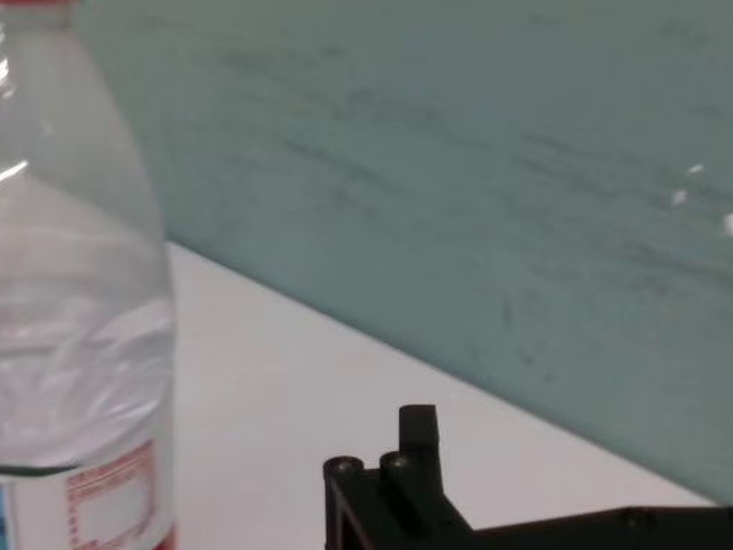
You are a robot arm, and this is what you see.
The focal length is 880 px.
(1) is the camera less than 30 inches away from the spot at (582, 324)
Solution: Yes.
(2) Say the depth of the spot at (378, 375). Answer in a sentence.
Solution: It's about 19.1 inches away.
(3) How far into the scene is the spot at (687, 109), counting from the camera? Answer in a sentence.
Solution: It's about 14.3 inches away.
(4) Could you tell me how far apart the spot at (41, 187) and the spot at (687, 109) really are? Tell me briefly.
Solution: About 11.0 inches apart.
